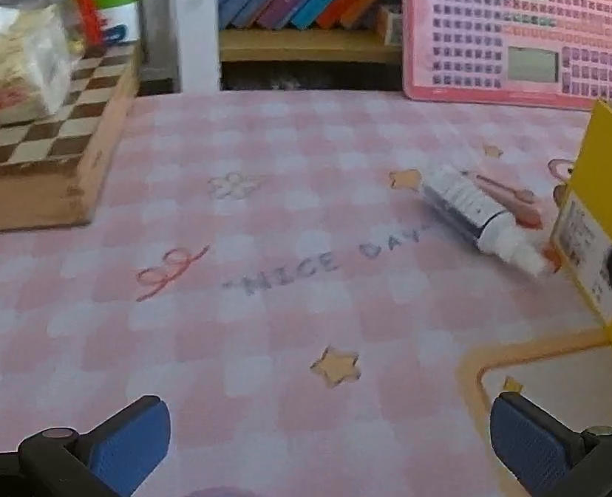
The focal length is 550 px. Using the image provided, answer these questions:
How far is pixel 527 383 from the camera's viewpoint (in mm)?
285

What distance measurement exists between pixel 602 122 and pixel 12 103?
42.7cm

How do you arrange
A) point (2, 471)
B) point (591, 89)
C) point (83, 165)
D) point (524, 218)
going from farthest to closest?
1. point (591, 89)
2. point (524, 218)
3. point (83, 165)
4. point (2, 471)

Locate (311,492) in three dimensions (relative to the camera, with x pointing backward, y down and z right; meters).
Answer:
(-0.234, 0.110, 0.002)

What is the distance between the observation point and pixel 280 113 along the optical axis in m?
0.531

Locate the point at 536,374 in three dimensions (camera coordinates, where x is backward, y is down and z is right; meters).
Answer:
(-0.290, 0.071, 0.130)

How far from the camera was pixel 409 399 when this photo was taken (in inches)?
10.89

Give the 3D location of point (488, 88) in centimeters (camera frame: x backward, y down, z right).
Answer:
(-57.6, -18.0, 20.1)

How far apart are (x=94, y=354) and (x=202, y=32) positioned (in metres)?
0.369

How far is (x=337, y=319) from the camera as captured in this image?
1.049 feet

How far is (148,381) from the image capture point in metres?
0.279

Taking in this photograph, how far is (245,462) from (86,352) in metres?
0.114

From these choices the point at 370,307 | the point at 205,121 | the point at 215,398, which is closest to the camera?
the point at 215,398

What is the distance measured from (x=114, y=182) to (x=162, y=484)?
0.879ft

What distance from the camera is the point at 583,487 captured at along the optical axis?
0.071m

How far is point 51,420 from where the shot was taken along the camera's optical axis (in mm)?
255

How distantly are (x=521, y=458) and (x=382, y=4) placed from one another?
0.599 m

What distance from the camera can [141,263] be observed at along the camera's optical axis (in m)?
0.352

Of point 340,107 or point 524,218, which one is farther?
point 340,107

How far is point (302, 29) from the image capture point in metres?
0.620

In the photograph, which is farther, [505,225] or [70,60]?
[70,60]

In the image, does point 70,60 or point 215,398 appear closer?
point 215,398

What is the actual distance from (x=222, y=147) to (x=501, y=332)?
0.930 ft
